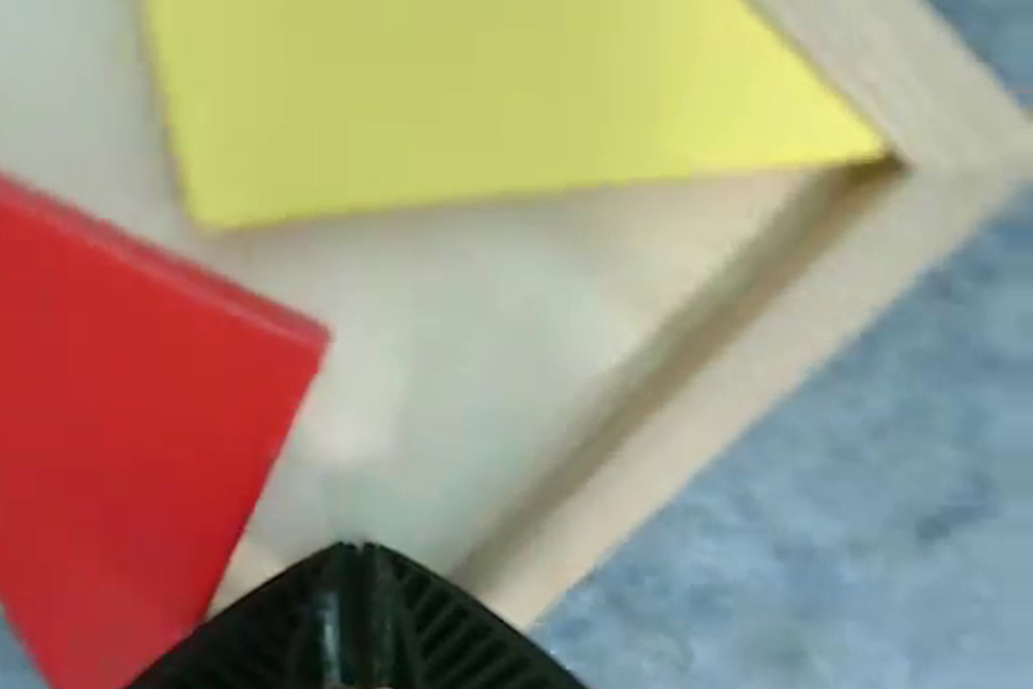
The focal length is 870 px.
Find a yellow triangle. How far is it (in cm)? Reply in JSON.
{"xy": [343, 74], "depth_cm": 9.3}
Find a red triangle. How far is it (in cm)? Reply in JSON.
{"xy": [92, 396], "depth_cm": 11.2}
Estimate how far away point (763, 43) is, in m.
0.091
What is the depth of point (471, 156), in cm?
9.6
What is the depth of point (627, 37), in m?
0.091
